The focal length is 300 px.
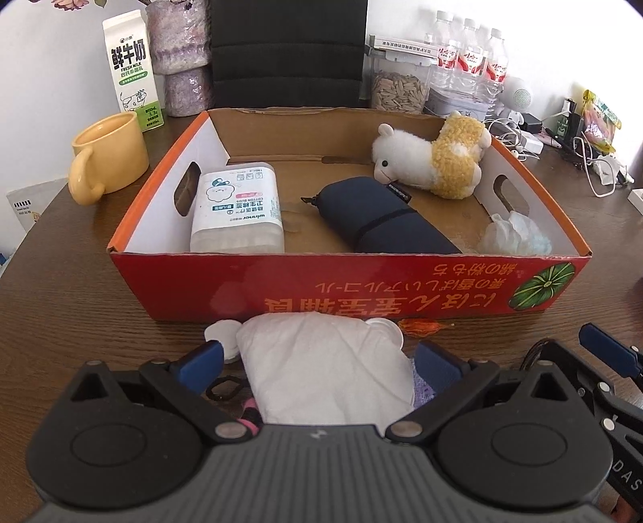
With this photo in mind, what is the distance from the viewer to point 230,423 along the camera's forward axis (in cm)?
6.1

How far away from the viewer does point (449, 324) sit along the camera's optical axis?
196 mm

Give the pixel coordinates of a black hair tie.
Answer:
[225,388]

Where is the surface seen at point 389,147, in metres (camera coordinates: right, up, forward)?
(0.072, 0.125, 0.289)

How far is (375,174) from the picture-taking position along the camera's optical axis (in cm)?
30.8

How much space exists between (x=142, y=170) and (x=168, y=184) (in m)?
0.174

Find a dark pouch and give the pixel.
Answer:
(381, 213)

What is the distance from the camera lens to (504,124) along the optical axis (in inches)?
17.99

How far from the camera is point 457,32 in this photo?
1.333 ft

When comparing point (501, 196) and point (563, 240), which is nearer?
point (563, 240)

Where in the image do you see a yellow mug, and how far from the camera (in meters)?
[109, 154], 0.266 meters

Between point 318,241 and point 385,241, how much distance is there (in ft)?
0.206

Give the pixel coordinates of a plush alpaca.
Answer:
[434, 161]

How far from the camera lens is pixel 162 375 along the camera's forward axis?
3.12 inches

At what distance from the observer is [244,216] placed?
0.195 m

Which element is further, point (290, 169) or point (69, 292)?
point (290, 169)

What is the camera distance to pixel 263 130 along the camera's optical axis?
31.0cm

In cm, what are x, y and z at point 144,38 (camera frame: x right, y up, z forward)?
(-28.2, 37.3, 31.3)

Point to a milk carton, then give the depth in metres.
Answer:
(133, 68), 0.338 metres

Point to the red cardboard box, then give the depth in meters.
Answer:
(361, 282), 0.159 meters

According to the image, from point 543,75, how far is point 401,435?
0.818 m

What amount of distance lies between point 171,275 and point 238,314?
50 mm
